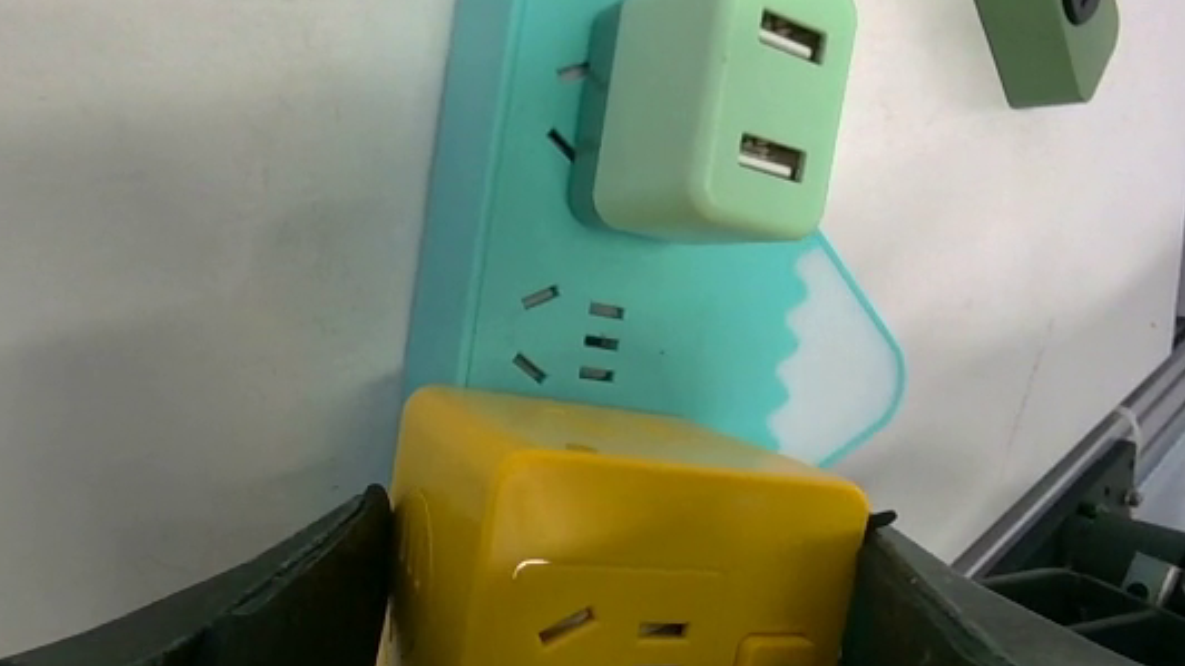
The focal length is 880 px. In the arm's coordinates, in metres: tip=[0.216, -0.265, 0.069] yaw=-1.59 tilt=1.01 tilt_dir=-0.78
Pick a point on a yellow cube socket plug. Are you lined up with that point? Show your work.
Yellow cube socket plug: pixel (606, 664)
Where the gripper would land if it went straight down: (621, 523)
Offset right in the image ≈ -0.027 m
Offset up in the image ≈ -0.008 m
Image right, in the arm's axes = (cos(yaw), sin(yaw)) = (cos(-1.59), sin(-1.59)) = (-0.019, -1.000)
Image up, in the arm's axes = (-sin(yaw), cos(yaw)) = (1.000, -0.019)
Move = offset right × image right + offset up × image up = -0.027 × (-0.019, -1.000) + (-0.008) × (1.000, -0.019) = (-0.007, 0.027) m
Target = tip + move = (0.216, -0.265) + (-0.007, 0.027) = (0.209, -0.238) m
Length of the move = √((-0.007)² + 0.027²) = 0.028 m
Lined up (within 0.02 m)? 0.028 ≥ 0.02, so no
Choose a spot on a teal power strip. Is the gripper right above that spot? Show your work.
Teal power strip: pixel (756, 341)
Where the gripper would land if it went straight down: (621, 523)
Offset right in the image ≈ 0.062 m
Offset up in the image ≈ 0.023 m
Image right, in the arm's axes = (cos(yaw), sin(yaw)) = (cos(-1.59), sin(-1.59)) = (-0.019, -1.000)
Image up, in the arm's axes = (-sin(yaw), cos(yaw)) = (1.000, -0.019)
Move = offset right × image right + offset up × image up = 0.062 × (-0.019, -1.000) + 0.023 × (1.000, -0.019) = (0.022, -0.062) m
Target = tip + move = (0.216, -0.265) + (0.022, -0.062) = (0.238, -0.327) m
Length of the move = √(0.022² + (-0.062)²) = 0.066 m
Lined up (within 0.02 m)? 0.066 ≥ 0.02, so no
